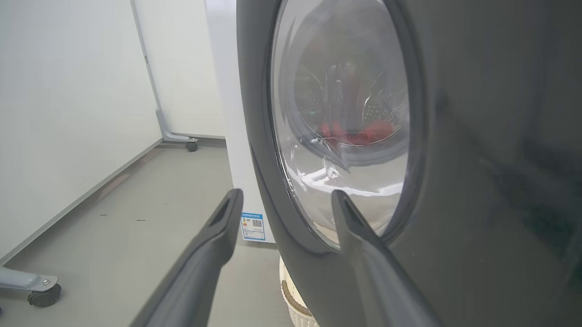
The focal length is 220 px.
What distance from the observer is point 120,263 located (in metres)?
0.608

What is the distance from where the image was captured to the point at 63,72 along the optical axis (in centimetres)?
65.3

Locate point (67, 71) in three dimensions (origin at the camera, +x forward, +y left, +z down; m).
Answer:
(0.664, 0.720, -0.337)

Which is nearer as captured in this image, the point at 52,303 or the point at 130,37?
the point at 52,303

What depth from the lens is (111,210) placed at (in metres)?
0.801

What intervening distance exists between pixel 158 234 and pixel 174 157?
587 millimetres

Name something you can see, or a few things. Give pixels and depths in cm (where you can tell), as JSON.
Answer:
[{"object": "blue label", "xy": [252, 226], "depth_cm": 61.5}, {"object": "glass bowl", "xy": [345, 136]}]

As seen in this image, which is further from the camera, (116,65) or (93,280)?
(116,65)

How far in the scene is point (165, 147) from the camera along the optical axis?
4.212ft

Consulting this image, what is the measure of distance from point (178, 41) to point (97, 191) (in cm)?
73.7

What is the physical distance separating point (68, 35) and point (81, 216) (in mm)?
611

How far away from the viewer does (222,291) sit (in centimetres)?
54.4

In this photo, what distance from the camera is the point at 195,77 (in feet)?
3.396

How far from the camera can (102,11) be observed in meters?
0.745

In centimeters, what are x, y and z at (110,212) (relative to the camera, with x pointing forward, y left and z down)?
(79.2, 66.9, 13.7)

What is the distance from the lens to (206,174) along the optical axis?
40.42 inches

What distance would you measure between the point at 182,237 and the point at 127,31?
0.889 metres
